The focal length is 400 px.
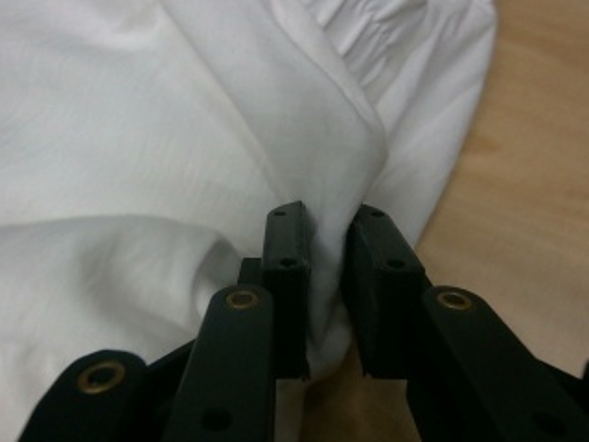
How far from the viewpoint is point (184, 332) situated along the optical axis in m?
0.093

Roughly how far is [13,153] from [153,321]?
3.16 inches

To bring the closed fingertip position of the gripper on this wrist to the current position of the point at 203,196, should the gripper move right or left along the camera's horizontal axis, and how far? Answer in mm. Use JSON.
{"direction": "left", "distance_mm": 31}

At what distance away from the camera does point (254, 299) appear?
7.0 centimetres

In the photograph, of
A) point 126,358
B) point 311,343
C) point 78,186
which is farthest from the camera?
point 78,186

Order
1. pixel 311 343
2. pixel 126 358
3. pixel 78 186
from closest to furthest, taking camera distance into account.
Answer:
1. pixel 126 358
2. pixel 311 343
3. pixel 78 186

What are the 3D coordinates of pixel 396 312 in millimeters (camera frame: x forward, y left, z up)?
(73, -19, -17)

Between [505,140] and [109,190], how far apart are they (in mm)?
125

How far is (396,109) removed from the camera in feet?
0.396

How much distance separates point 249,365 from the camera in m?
0.056

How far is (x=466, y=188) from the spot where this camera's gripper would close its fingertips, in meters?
0.051

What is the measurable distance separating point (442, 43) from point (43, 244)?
0.140 m

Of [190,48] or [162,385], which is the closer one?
[162,385]

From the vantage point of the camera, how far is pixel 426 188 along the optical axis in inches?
4.20

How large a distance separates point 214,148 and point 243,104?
1.8 centimetres

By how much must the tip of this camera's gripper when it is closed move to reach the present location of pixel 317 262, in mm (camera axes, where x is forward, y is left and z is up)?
(-20, 1, -1)

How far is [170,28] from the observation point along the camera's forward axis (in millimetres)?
147

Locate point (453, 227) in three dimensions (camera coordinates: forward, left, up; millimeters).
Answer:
(118, -47, -2)

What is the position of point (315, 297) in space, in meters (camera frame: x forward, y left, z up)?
(0.089, -0.005, -0.017)

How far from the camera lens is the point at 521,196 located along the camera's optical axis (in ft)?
0.402

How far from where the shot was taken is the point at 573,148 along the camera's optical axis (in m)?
0.130

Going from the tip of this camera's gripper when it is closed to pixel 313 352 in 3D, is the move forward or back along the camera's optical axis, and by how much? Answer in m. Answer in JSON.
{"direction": "back", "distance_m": 0.028}

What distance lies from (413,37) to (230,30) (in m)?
0.064

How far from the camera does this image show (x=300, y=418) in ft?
0.271

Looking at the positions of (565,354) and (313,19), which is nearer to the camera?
(565,354)

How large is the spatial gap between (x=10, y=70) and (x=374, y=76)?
137 mm

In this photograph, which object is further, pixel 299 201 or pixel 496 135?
pixel 496 135
